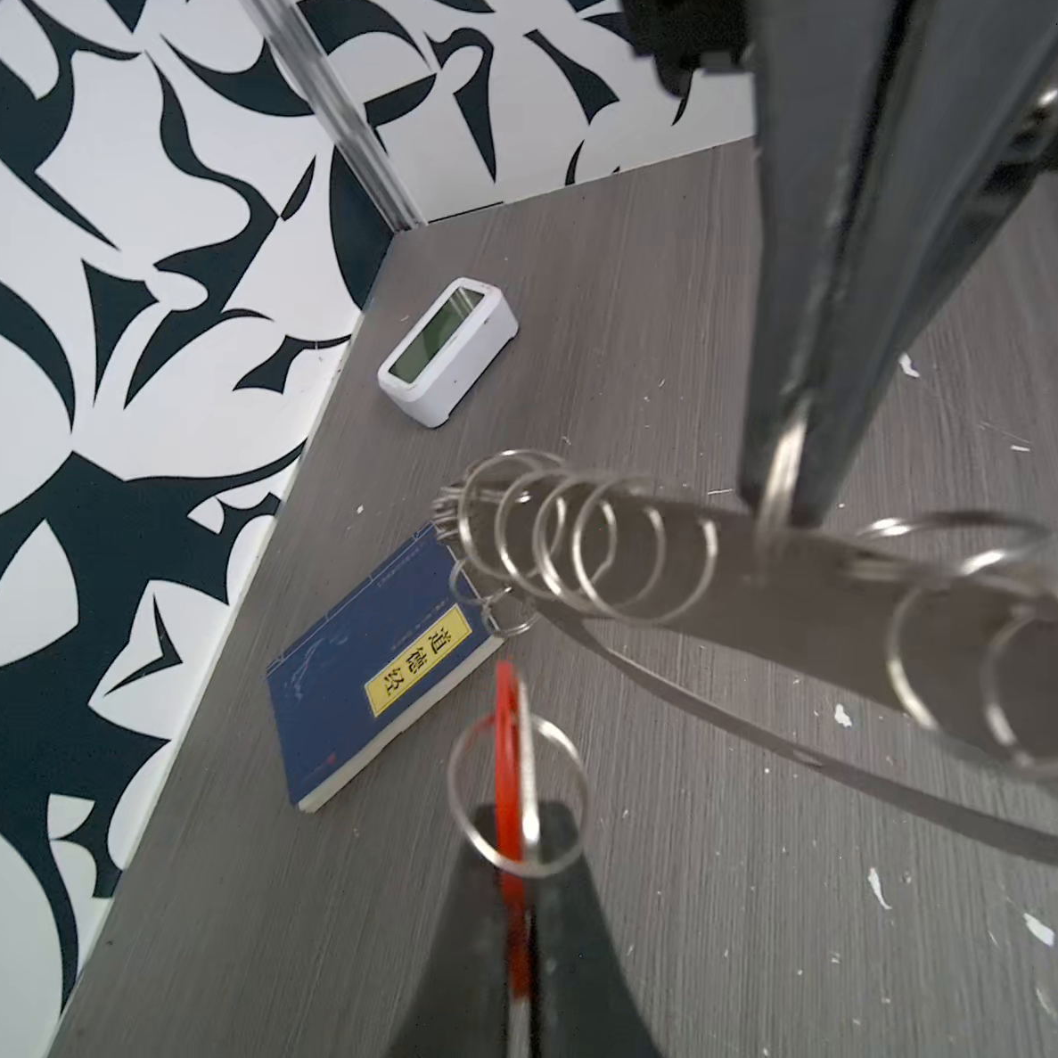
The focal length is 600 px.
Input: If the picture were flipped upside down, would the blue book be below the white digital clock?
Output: No.
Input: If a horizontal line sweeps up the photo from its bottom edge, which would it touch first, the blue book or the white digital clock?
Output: The blue book.
